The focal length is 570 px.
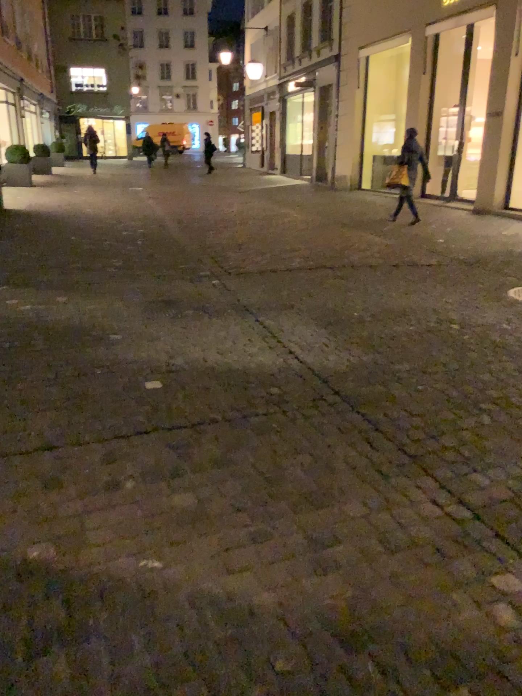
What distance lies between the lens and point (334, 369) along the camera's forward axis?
136 inches

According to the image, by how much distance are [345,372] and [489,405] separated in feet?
2.69

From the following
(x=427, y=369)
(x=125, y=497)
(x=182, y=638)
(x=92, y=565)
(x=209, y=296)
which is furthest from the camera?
(x=209, y=296)

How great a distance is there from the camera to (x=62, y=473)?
2.35 metres

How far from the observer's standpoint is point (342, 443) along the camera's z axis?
264cm

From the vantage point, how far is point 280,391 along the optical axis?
125 inches

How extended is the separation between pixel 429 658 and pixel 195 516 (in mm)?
906

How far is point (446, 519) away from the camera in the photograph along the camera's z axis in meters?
2.11

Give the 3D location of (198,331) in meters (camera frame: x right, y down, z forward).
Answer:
(-0.44, -0.06, 4.10)

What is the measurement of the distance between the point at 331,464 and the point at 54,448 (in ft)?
3.99

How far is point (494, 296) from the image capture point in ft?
15.9

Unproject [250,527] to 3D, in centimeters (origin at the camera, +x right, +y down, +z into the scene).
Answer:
(-3, 66, 203)

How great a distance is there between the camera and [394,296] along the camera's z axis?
4.94 metres

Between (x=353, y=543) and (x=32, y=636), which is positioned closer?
(x=32, y=636)

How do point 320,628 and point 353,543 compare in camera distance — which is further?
point 353,543

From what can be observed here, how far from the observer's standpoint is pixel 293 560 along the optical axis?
6.16 ft

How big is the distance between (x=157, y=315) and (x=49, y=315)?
0.82m

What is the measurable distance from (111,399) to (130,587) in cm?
140

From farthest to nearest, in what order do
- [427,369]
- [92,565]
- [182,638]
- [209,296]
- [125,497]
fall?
[209,296]
[427,369]
[125,497]
[92,565]
[182,638]

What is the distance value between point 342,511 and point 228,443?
2.23 feet

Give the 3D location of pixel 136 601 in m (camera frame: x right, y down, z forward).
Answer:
(-0.36, 0.77, 1.69)

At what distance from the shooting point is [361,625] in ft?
5.32

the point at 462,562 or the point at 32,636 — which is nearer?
the point at 32,636
